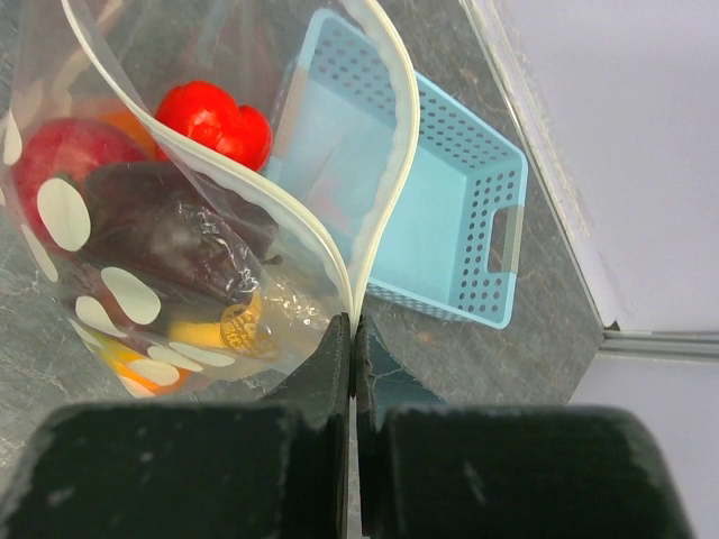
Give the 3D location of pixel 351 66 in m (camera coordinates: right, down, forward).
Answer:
(-0.008, -0.194, 0.415)

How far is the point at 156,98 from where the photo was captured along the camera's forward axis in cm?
35.5

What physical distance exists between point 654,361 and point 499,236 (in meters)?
0.413

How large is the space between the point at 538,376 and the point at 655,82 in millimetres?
414

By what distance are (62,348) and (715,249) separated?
77.2 centimetres

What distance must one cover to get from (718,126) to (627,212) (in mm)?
159

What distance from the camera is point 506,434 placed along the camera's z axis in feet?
0.107

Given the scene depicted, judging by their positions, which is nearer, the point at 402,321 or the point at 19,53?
the point at 19,53

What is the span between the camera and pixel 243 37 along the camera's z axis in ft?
1.324

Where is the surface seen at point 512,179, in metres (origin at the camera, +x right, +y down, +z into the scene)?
(0.178, -0.107, 0.508)

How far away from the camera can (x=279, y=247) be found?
0.512ft

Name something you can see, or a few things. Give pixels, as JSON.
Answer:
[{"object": "red pepper", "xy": [214, 119]}]

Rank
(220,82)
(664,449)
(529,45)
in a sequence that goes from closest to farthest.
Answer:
(220,82)
(664,449)
(529,45)

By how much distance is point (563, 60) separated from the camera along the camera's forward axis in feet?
1.963

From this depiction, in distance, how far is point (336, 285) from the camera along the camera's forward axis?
5.69 inches

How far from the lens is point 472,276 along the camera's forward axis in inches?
19.93

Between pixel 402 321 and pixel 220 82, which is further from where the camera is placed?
pixel 402 321

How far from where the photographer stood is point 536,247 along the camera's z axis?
0.651m
